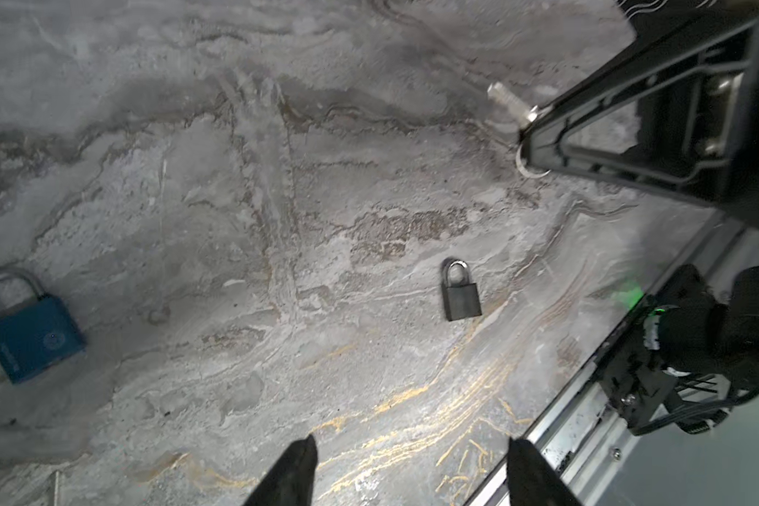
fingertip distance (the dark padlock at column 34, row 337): 25.7 cm
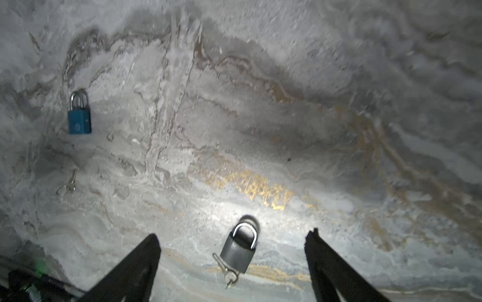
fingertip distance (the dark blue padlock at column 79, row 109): 29.8 cm
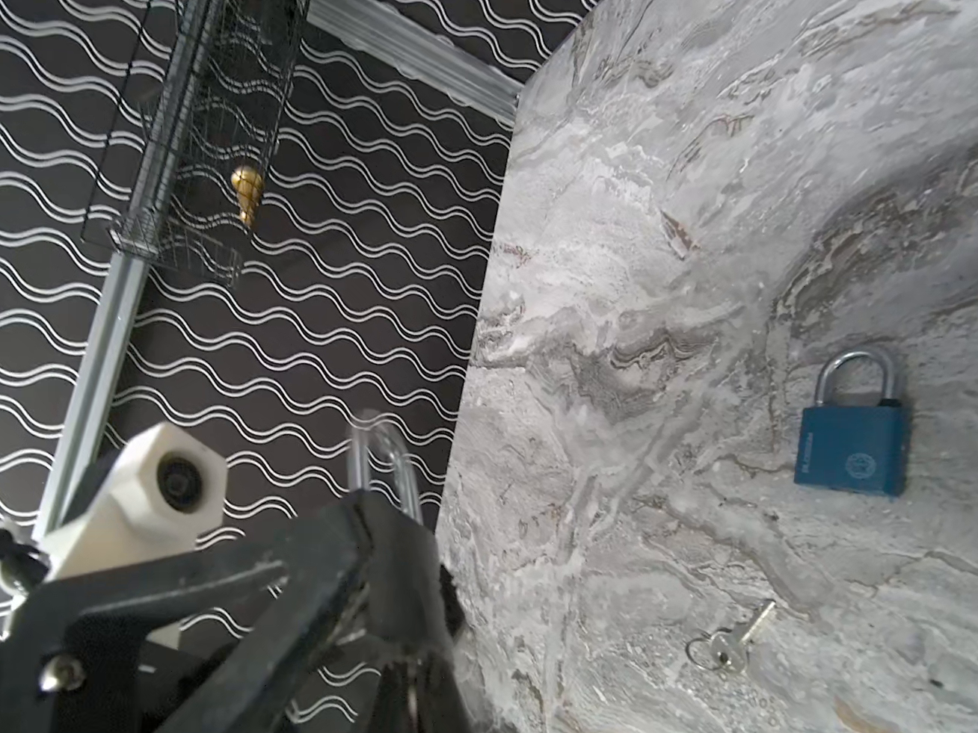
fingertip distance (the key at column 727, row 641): 23.4 cm
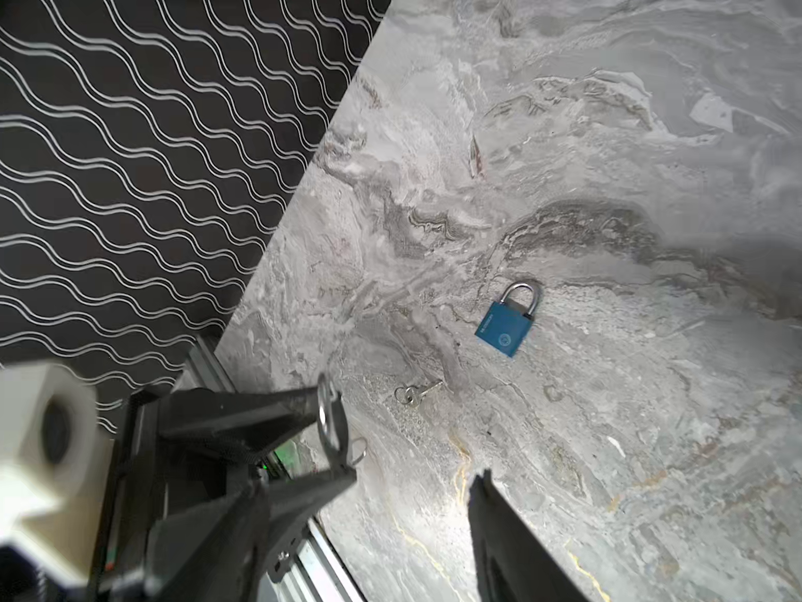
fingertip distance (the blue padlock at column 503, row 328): 24.1 cm
